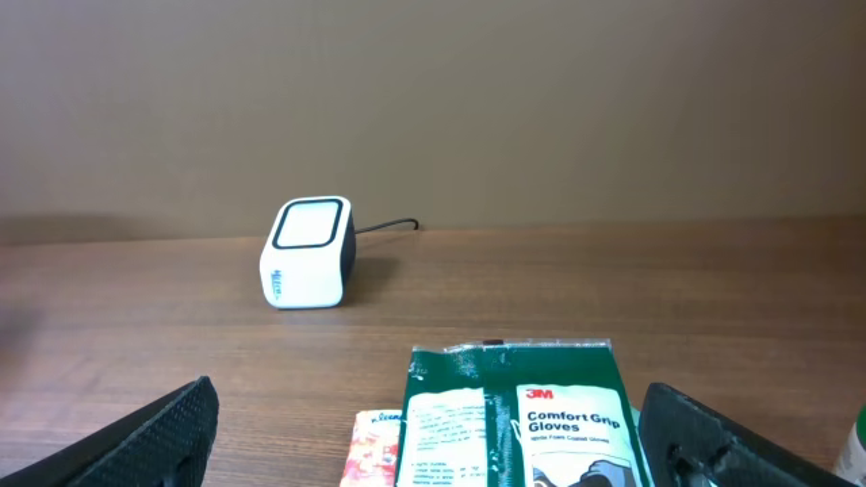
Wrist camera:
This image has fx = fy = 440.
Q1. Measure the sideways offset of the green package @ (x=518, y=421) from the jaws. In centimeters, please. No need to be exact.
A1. 5 centimeters right.

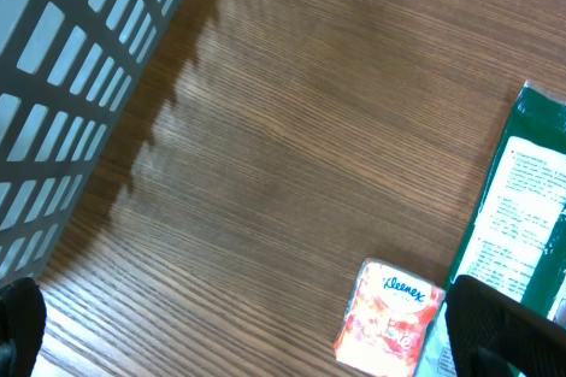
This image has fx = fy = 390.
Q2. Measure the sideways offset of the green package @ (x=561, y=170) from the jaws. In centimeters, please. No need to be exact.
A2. 23 centimeters right.

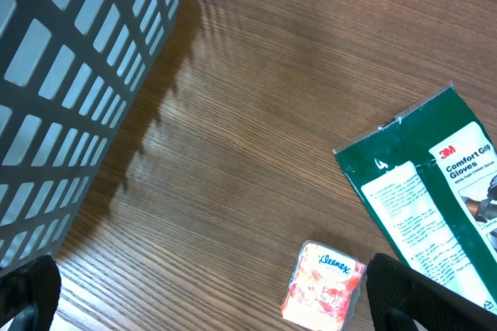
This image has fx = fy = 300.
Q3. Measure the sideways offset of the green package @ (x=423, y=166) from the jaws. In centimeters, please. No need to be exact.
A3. 20 centimeters right.

